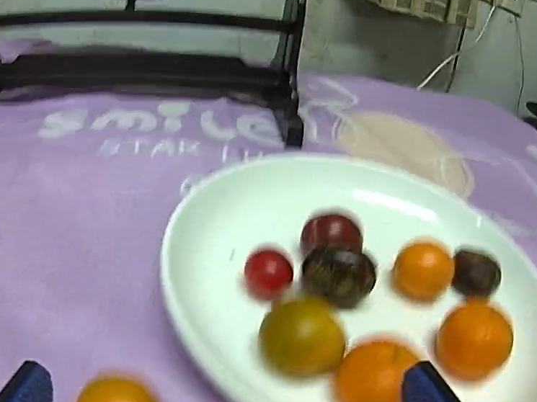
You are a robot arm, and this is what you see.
Is the red cherry tomato at (267, 271) narrow enough for the robot's fingers, which open to 14 mm? Reply YES or NO.
NO

From the white plate at (251, 206), is the red cherry tomato at (267, 271) down or up in the frame?
Down

